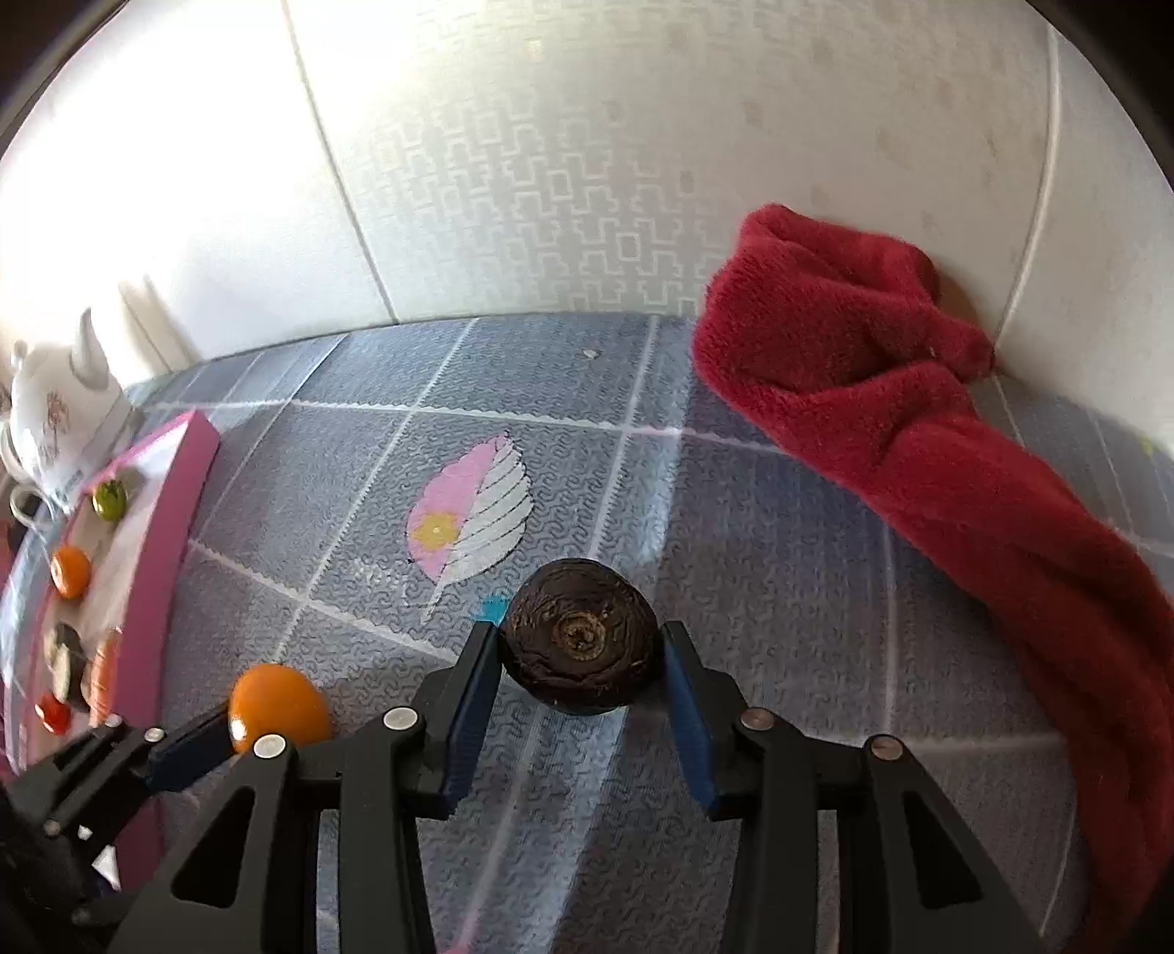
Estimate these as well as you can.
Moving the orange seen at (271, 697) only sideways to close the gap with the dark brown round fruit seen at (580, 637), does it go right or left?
Right
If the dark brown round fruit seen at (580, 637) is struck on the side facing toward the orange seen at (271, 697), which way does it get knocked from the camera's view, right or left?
Right
